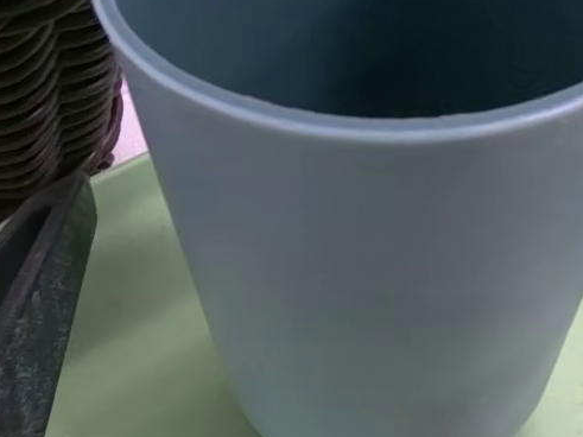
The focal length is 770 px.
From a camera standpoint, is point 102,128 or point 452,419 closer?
point 452,419

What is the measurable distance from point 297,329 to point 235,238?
0.060ft

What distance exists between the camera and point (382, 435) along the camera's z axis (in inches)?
5.03

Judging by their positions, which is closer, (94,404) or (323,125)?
(323,125)

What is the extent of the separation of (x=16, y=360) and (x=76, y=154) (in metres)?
0.121

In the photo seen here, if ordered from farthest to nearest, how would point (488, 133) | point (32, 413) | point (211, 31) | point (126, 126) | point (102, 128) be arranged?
point (126, 126), point (102, 128), point (211, 31), point (32, 413), point (488, 133)

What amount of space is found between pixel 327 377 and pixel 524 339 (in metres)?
0.030

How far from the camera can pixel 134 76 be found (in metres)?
0.086

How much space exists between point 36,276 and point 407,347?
4.9cm

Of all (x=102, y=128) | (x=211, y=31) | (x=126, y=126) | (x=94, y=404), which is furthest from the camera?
(x=126, y=126)

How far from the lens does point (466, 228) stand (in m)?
0.084

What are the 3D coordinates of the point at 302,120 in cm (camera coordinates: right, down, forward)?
(0.1, -0.9, 7.4)

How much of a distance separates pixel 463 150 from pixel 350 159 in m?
0.011

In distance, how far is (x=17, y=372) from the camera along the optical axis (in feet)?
0.291

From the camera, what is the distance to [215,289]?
4.52 inches

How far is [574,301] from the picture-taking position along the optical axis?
11.8 centimetres

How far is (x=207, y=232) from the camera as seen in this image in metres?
0.101

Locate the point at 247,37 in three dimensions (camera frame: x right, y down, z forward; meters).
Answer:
(-0.007, -0.031, 0.131)

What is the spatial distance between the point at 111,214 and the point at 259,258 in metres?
0.121

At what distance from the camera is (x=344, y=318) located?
10.0 centimetres

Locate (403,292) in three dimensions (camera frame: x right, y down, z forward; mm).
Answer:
(14, 9, 94)

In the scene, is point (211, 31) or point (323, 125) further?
point (211, 31)

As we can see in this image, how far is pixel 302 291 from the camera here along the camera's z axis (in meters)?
0.098
